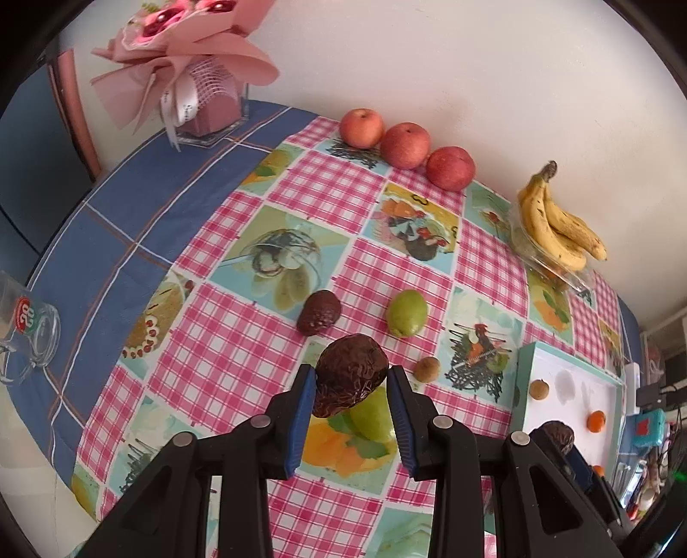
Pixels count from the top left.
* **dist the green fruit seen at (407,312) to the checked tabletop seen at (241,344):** 0.153 m
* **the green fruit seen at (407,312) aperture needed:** 0.043 m
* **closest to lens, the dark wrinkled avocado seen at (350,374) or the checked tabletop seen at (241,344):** the dark wrinkled avocado
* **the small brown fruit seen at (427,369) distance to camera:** 0.228 m
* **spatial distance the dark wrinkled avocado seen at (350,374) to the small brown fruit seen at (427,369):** 0.133 m
